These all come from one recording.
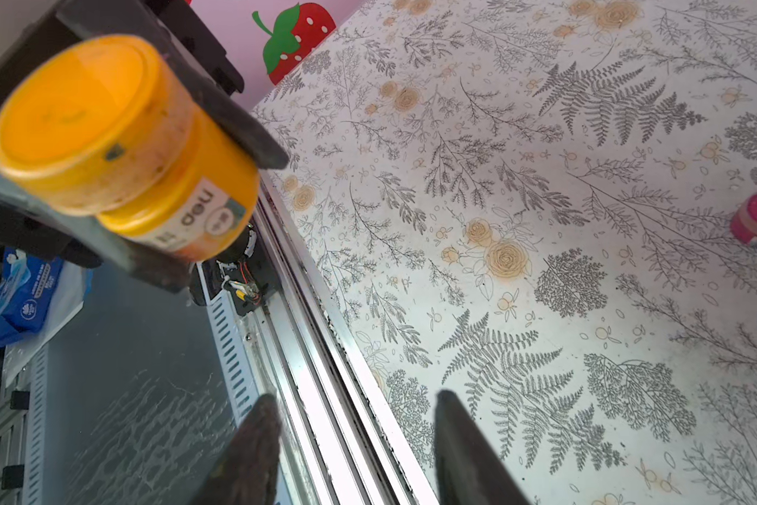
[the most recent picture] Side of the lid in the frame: left.
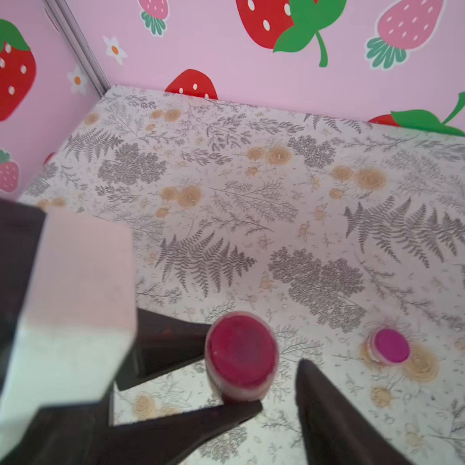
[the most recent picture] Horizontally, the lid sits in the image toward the right.
